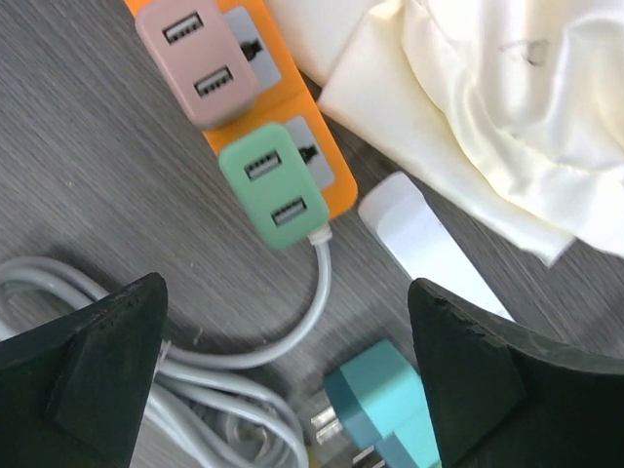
Need the farther of the spot at (x=439, y=427) and the spot at (x=233, y=374) from the camera. spot at (x=233, y=374)
is the spot at (x=295, y=287) further away than 40 centimeters from cam
Write 1 for yes and 0 for no. 0
Range to the spot at (x=223, y=394)? Measure in centimetres. Leave out the unit. 21.0
Tell me the distance from the camera to the spot at (x=477, y=144). Measure in centimetres. Leave out the unit. 20.9
Estimate the camera's range to the spot at (x=281, y=448). Measure in centimetres. Leave out the unit. 21.5
Need depth of the spot at (x=366, y=68) from the camera. Measure in centimetres. Leave out the unit. 20.1
Estimate how far the spot at (x=366, y=68) lies from the spot at (x=281, y=448) in the physical scene. Measure in centimetres. Leave out the unit. 19.4
